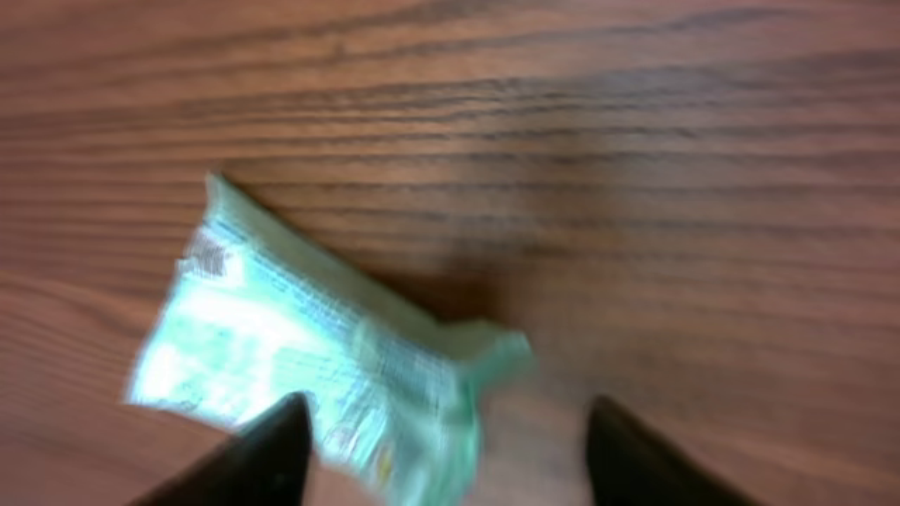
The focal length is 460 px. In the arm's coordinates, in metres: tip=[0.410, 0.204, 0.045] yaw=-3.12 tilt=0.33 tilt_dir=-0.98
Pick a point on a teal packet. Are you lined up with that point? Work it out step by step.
Teal packet: pixel (279, 323)
Going straight down, the gripper lands at: (474, 342)
Error right in the picture ~ -0.072 m
Error up in the picture ~ -0.001 m
Picture right, in the arm's axes = (cos(yaw), sin(yaw)) = (cos(-3.12), sin(-3.12)) = (-1.000, -0.022)
Picture up, in the arm's axes = (-sin(yaw), cos(yaw)) = (0.022, -1.000)
Move = error right * picture right + error up * picture up = -0.072 * (-1.000, -0.022) + (-0.001) * (0.022, -1.000) = (0.072, 0.003) m
New position = tip + move = (0.410, 0.204) + (0.072, 0.003) = (0.482, 0.207) m
Distance to move = sqrt(0.072**2 + 0.003**2) = 0.072 m
Lined up (within 0.02 m)? 0.072 >= 0.02, so no
